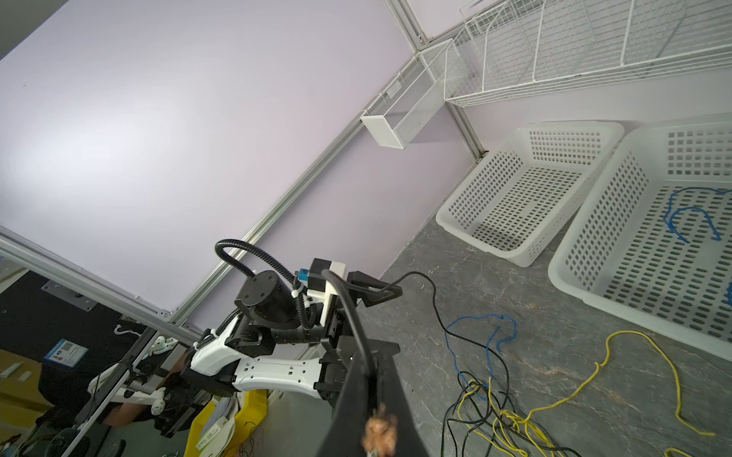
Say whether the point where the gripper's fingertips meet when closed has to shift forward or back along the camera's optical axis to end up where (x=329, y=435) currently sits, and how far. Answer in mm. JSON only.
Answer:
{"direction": "back", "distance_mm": 35}

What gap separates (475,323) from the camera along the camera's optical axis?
0.558 m

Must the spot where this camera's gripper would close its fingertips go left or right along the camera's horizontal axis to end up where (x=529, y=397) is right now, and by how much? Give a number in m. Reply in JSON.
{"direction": "right", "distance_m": 0.264}

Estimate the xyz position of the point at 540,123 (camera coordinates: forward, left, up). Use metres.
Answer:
(0.653, -0.432, 0.230)

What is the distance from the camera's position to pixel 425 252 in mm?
796

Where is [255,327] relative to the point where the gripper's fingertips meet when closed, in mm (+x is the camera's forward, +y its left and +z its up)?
(306, 179, -108)

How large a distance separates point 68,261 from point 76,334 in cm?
23.4

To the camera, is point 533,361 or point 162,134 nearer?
point 533,361

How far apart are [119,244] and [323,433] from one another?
0.658m

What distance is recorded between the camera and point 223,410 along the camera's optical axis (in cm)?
81.2

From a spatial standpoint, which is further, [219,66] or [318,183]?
[318,183]

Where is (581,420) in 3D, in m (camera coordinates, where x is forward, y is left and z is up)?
(0.370, -0.305, -0.273)

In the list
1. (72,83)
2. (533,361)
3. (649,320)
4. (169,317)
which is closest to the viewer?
(649,320)

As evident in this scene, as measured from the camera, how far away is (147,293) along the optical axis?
0.666 metres

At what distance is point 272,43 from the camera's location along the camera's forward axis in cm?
63.4

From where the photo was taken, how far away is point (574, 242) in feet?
1.412

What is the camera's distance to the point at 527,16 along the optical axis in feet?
1.673

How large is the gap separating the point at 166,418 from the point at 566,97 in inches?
69.81

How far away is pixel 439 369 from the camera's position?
1.797 feet

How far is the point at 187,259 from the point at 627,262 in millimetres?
963

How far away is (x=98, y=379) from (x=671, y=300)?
49.42 inches

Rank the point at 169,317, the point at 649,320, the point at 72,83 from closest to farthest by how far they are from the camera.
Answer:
the point at 649,320 → the point at 72,83 → the point at 169,317

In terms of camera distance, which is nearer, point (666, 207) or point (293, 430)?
point (666, 207)

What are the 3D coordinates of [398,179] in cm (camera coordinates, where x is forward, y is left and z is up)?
(86.6, -9.6, 12.9)

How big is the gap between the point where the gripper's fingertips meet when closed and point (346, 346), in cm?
25.7

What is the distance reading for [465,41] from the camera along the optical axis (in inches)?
25.35

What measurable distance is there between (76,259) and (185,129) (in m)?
0.374
